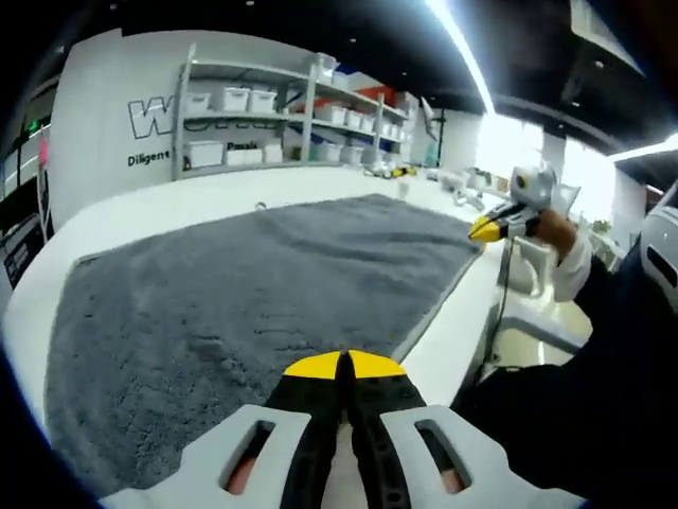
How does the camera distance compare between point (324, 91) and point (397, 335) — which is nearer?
point (397, 335)

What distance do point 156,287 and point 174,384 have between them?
11.9 cm

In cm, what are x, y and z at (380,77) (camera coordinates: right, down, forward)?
(80.8, -374.3, 368.2)

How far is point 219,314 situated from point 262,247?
0.12 meters

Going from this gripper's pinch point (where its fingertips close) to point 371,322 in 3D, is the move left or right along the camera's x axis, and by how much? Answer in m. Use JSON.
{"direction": "right", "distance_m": 0.024}

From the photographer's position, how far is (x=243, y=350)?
0.13 m

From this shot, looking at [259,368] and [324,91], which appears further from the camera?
[324,91]

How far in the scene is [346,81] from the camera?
8.455 ft

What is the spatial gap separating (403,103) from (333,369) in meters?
5.44

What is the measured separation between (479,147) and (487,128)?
0.61 m

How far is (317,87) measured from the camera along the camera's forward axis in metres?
2.44

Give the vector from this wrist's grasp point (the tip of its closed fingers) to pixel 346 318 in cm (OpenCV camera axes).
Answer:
(0.6, 0.0, 4.5)

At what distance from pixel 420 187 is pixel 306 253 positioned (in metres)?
0.95

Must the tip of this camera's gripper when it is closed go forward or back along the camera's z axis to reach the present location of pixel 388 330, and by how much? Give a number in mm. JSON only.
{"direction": "forward", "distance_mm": 37}

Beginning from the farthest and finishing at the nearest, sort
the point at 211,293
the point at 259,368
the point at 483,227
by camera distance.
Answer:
the point at 483,227 > the point at 211,293 > the point at 259,368

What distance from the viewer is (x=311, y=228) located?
0.34 m

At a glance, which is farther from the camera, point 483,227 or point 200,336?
point 483,227

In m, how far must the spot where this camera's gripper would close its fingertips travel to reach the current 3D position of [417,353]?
0.06

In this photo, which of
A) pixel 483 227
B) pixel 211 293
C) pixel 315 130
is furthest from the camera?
pixel 315 130

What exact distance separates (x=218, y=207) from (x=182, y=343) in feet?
1.23

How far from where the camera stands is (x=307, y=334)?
0.15 m

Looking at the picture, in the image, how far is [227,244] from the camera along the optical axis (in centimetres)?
26.4

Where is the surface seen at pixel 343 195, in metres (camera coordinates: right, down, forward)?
(0.002, -0.158, 0.605)

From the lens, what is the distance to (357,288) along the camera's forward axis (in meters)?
0.21

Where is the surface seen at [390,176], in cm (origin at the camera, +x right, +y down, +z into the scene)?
(25.4, -41.2, 114.3)

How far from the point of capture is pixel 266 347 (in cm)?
13.4

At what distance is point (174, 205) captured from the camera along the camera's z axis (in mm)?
432
